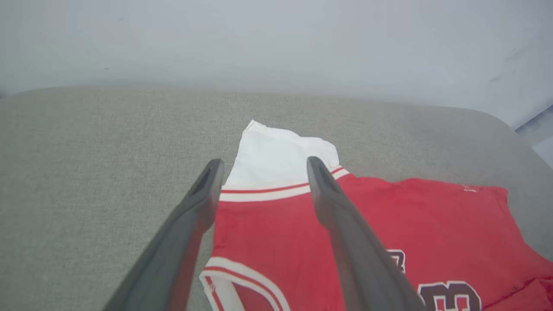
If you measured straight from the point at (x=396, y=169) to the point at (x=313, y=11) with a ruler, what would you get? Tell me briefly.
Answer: 344 millimeters or so.
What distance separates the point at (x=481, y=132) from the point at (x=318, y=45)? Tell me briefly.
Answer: 412 millimeters
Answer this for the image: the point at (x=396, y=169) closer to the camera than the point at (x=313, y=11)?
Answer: yes
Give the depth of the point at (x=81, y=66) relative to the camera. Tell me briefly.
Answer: 444 millimeters.
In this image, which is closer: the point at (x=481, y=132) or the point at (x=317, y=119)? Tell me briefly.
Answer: The point at (x=317, y=119) is in front.
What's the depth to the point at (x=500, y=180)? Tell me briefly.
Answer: It's 357 millimeters away.
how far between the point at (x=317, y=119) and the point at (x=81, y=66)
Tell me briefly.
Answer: 518 millimeters or so.
